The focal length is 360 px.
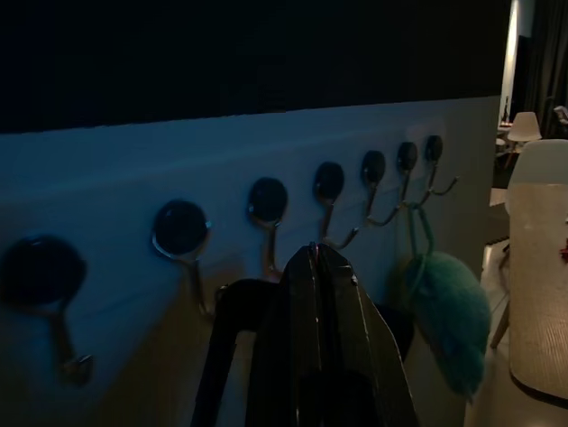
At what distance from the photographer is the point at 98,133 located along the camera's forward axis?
0.345 ft

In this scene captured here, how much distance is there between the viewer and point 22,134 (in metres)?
0.09

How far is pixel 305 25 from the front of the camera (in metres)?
0.16

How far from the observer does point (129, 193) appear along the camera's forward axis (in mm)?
112

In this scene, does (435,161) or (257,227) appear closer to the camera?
(257,227)

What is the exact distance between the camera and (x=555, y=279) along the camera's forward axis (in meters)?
0.68

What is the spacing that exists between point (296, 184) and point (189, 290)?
0.07m

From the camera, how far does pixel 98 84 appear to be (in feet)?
0.34

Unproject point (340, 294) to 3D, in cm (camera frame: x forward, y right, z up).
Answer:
(8.2, 1.3, -1.9)

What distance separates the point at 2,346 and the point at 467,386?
0.25 meters

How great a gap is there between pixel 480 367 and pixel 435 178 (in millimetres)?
138

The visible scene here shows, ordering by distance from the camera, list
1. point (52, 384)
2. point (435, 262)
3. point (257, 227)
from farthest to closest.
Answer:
point (435, 262) > point (257, 227) > point (52, 384)

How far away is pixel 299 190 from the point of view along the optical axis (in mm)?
168

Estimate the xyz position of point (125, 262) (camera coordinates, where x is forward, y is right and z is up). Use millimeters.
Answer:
(114, -50, -15)

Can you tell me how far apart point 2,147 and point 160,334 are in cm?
7.4

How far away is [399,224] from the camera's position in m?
0.25

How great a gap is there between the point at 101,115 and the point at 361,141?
136 mm

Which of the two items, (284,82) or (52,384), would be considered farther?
(284,82)

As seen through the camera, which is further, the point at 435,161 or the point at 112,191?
the point at 435,161

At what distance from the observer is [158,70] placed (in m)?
0.12

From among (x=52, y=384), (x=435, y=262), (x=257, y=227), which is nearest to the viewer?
(x=52, y=384)

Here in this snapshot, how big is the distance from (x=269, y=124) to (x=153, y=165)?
0.178ft

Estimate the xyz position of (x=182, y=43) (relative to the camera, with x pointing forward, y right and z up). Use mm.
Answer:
(120, -34, 57)
